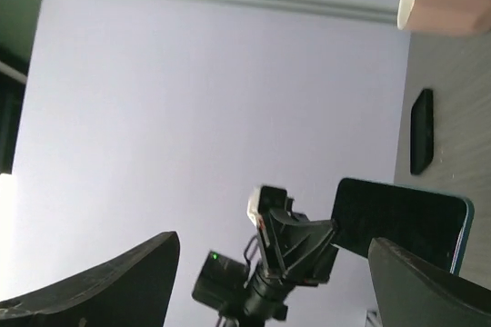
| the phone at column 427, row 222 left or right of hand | Right. |
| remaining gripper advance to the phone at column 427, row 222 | 0.077 meters. |
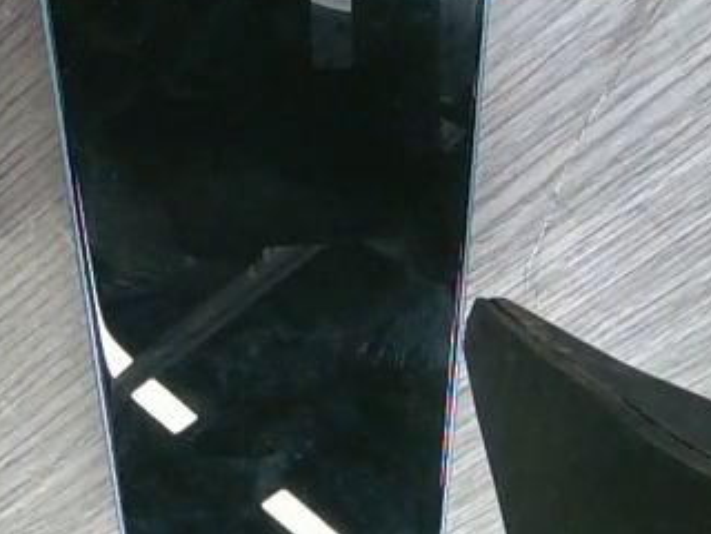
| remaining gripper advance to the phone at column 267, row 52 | 0.029 meters. |
